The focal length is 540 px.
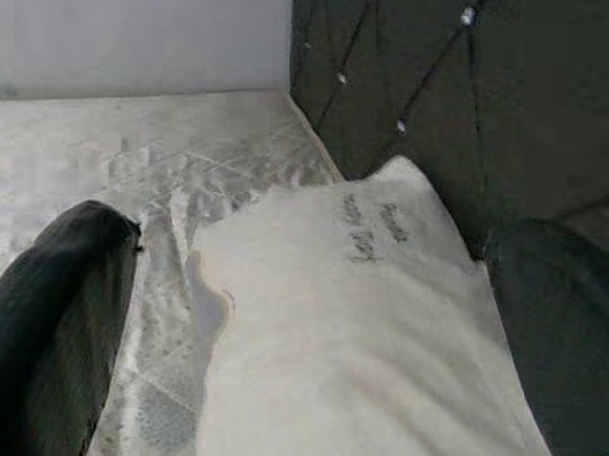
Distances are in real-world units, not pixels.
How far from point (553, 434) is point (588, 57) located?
42.7 centimetres

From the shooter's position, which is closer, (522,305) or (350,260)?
(522,305)

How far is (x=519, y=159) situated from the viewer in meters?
0.527

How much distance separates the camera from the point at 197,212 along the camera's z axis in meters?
0.891

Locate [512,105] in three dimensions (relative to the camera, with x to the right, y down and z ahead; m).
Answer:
(0.199, -0.118, 0.528)

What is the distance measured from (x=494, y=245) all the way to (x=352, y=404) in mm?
319

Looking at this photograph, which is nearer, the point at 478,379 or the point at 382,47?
the point at 478,379

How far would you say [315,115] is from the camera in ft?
3.831

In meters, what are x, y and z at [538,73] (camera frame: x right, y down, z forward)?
(0.207, -0.138, 0.492)

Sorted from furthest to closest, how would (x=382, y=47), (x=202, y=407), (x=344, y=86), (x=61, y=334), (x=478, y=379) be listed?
(x=344, y=86)
(x=382, y=47)
(x=202, y=407)
(x=478, y=379)
(x=61, y=334)

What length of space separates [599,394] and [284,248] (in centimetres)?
46.9

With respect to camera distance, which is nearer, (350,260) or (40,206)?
(350,260)

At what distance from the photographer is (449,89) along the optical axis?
636 millimetres

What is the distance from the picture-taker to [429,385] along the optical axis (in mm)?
397

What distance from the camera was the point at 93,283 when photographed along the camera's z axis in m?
0.077

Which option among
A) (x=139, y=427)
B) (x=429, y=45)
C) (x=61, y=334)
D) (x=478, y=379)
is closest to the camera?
(x=61, y=334)

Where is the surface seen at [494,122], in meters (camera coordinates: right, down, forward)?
(0.191, -0.107, 0.558)

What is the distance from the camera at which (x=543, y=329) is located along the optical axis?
0.089m

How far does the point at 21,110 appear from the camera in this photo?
1214 mm

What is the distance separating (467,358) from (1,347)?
39.9cm

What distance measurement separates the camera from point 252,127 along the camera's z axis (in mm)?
1184

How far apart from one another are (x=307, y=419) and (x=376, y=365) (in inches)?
2.77

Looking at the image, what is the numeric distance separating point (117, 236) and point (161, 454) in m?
0.500
